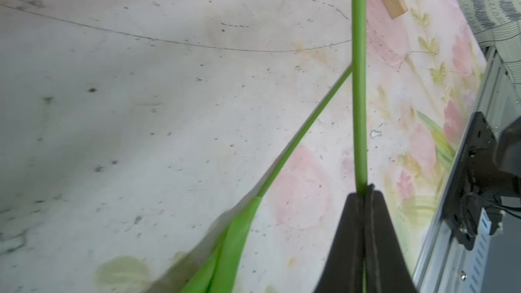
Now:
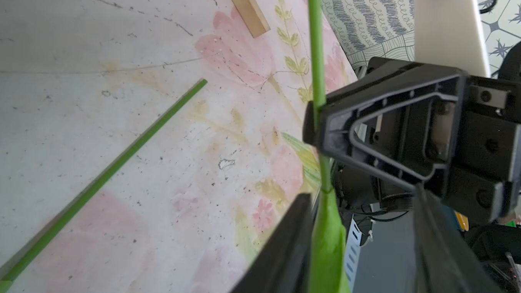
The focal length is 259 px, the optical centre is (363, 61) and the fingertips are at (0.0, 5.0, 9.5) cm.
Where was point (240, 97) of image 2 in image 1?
[384, 75]
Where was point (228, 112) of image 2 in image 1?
[375, 88]
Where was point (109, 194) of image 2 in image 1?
[304, 147]
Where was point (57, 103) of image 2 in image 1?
[273, 74]
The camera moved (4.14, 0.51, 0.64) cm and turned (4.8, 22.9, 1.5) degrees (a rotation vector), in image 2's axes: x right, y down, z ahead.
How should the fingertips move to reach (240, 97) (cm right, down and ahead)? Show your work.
Match in image 1: (384, 75)
Lens distortion: small
With the camera's turn undone = (384, 75) rotated by (-4.8, -22.9, -1.5) degrees = (278, 99)
Shift in x = 278 - 240 = 38 px
Pixels from centre = 278 - 363 = -85 px
Depth = (focal length · move right - pixels from centre · move ahead) / shift = (259 · 4.14 - (-85) · 0.64) / 38 = (1072.26 - (-54.4)) / 38 = 1126.66 / 38 = 29.6 cm
Right of the camera ≈ -14.0 cm
Down from the camera ≈ 3.9 cm
Offset = (right, down, depth) - fingertips = (-14.0, 3.9, 29.6) - (0.0, 5.0, 9.5) = (-14.0, -1.1, 20.1) cm
Would closing now pinch that exact spot? no
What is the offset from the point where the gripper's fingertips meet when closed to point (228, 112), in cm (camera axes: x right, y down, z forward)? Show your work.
Match in image 1: (375, 88)
Lens distortion: small
With the camera's turn undone = (375, 88) rotated by (-4.8, -22.9, -1.5) degrees = (268, 114)
Shift in x = 268 - 228 = 40 px
Pixels from centre = 268 - 363 = -95 px
Depth = (focal length · move right - pixels from centre · move ahead) / shift = (259 · 4.14 - (-95) · 0.64) / 40 = (1072.26 - (-60.8)) / 40 = 1133.06 / 40 = 28.3 cm
Right of the camera ≈ -14.8 cm
Down from the camera ≈ 5.2 cm
Offset = (right, down, depth) - fingertips = (-14.8, 5.2, 28.3) - (0.0, 5.0, 9.5) = (-14.8, 0.2, 18.8) cm
Would closing now pinch that exact spot? no
